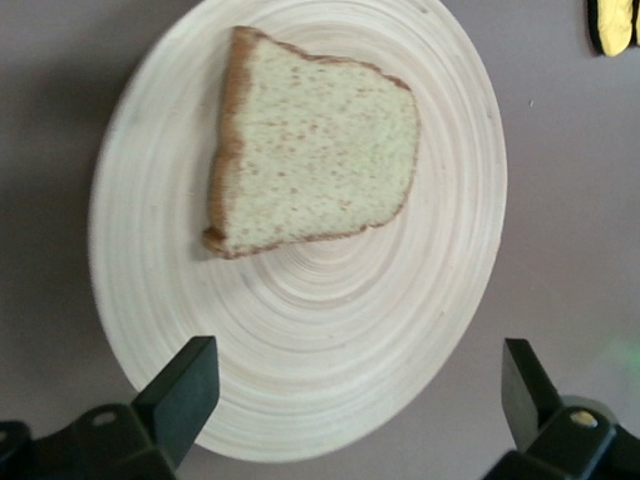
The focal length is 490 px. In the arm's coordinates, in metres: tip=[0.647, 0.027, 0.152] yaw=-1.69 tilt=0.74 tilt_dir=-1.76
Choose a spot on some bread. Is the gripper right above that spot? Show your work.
Bread: pixel (315, 162)
Where the gripper would land: (205, 277)
Offset right in the picture: about 0.061 m
Offset up in the picture: about 0.059 m
Picture right, in the arm's axes = (cos(yaw), sin(yaw)) = (cos(-1.69), sin(-1.69)) = (-0.119, -0.993)
Picture up, in the arm's axes = (-sin(yaw), cos(yaw)) = (0.993, -0.119)
Move = offset right * picture right + offset up * picture up = 0.061 * (-0.119, -0.993) + 0.059 * (0.993, -0.119) = (0.051, -0.068) m
Target = tip + move = (0.647, 0.027) + (0.051, -0.068) = (0.698, -0.041) m
Length of the move = sqrt(0.051^2 + (-0.068)^2) = 0.085 m
Lined up (within 0.02 m)? 0.085 >= 0.02, so no
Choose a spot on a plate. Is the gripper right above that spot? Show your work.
Plate: pixel (334, 332)
Where the gripper would land: (205, 277)
Offset right in the picture: about 0.087 m
Offset up in the picture: about -0.061 m
Picture right, in the arm's axes = (cos(yaw), sin(yaw)) = (cos(-1.69), sin(-1.69)) = (-0.119, -0.993)
Picture up, in the arm's axes = (-sin(yaw), cos(yaw)) = (0.993, -0.119)
Move = offset right * picture right + offset up * picture up = 0.087 * (-0.119, -0.993) + (-0.061) * (0.993, -0.119) = (-0.071, -0.079) m
Target = tip + move = (0.647, 0.027) + (-0.071, -0.079) = (0.576, -0.052) m
Length of the move = sqrt((-0.071)^2 + (-0.079)^2) = 0.106 m
Lined up (within 0.02 m)? 0.106 >= 0.02, so no
